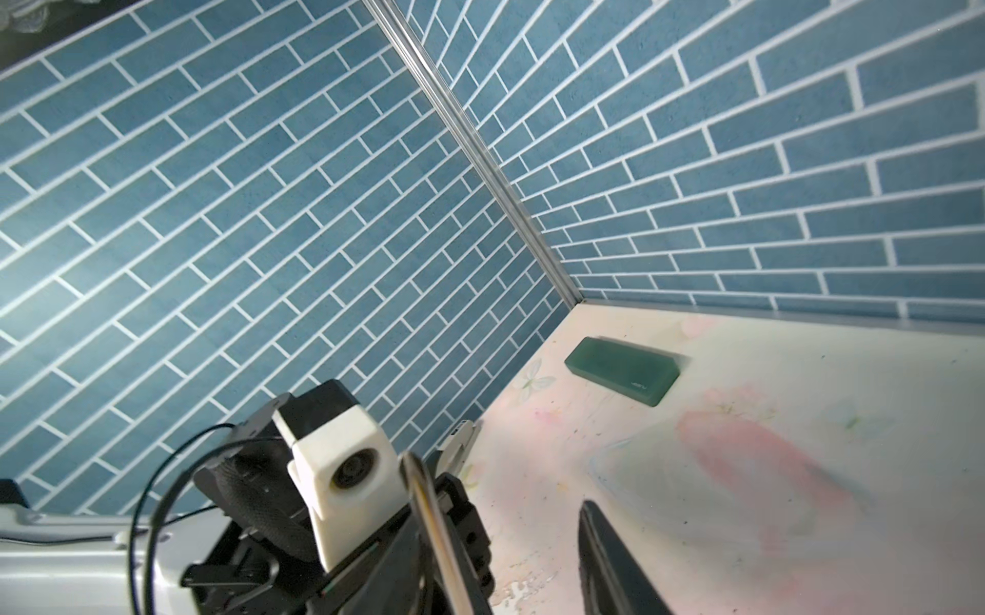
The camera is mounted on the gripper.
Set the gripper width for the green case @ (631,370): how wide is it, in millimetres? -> 76 millimetres.
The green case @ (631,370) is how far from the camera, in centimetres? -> 53.7 centimetres.
